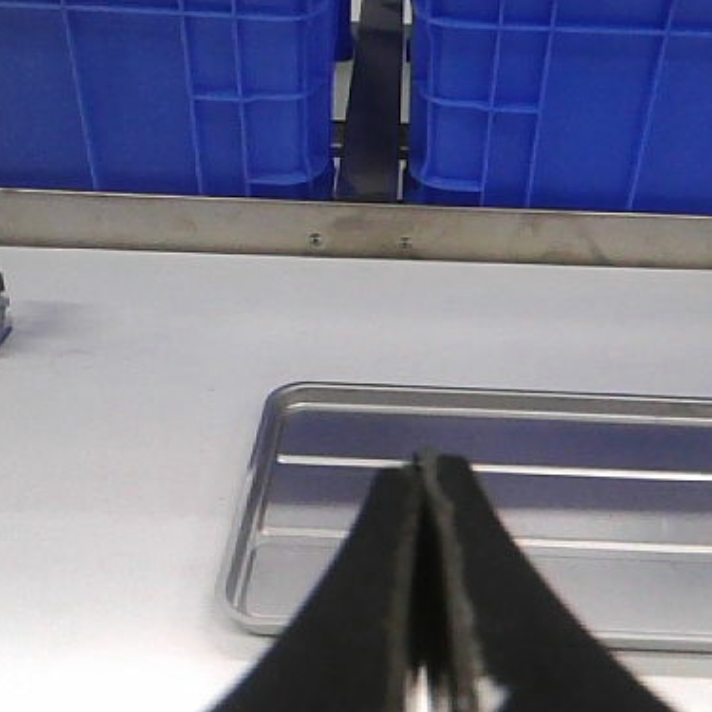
Operator question: is the silver tray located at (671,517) on the right of the gripper? Answer: Yes.
how far is the silver tray in front of gripper along the direction its pointing
[cm] Answer: 22.8 centimetres.
